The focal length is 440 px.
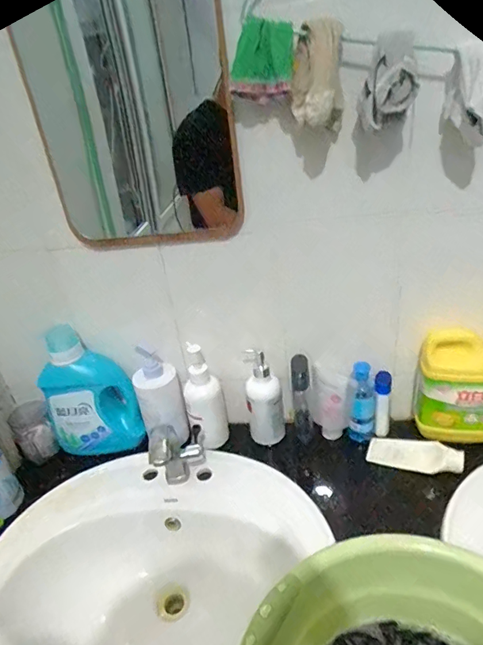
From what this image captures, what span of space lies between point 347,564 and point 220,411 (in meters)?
0.425

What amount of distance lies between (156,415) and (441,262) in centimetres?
56.8

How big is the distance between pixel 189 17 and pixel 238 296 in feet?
6.094

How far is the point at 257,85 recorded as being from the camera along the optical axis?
0.563 metres

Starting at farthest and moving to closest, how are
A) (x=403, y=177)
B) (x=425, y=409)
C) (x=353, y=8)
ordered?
(x=425, y=409), (x=403, y=177), (x=353, y=8)

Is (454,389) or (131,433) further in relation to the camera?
(131,433)

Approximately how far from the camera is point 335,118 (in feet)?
1.934

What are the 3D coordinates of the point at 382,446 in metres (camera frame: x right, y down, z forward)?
(0.260, 0.227, 0.815)

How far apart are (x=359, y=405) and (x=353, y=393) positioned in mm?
26

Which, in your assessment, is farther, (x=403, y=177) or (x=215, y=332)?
(x=215, y=332)

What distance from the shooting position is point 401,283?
74.5 centimetres

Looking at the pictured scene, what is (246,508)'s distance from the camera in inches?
30.53

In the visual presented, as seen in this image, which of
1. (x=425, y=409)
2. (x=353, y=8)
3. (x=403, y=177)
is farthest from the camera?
(x=425, y=409)

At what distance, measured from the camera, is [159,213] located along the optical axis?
188.4cm

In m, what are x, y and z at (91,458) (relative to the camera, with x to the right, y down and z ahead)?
(-0.309, 0.279, 0.907)

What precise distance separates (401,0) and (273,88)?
0.576ft

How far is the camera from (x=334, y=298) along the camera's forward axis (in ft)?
2.582

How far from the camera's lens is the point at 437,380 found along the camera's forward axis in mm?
755

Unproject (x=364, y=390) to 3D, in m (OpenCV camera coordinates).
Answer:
(0.221, 0.123, 0.796)

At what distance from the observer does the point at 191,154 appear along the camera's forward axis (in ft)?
4.109

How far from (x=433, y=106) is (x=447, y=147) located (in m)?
0.060

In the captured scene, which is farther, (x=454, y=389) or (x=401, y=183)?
(x=454, y=389)

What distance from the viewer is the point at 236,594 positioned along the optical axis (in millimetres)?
745
